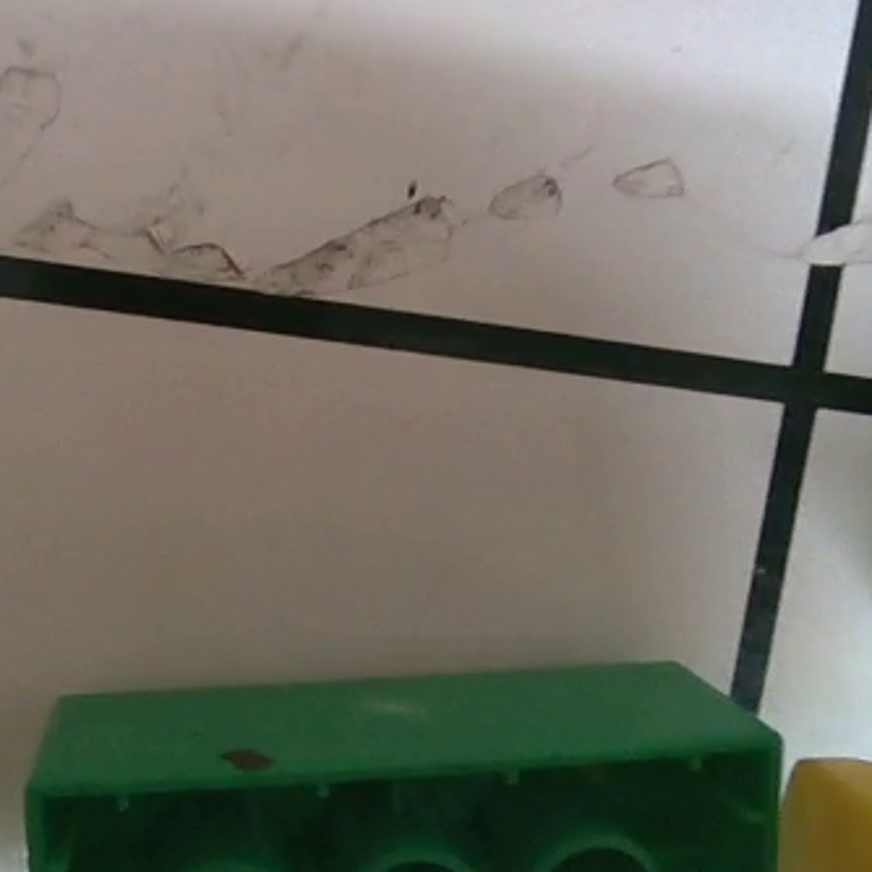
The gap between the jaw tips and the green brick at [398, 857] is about 0.010 meters.
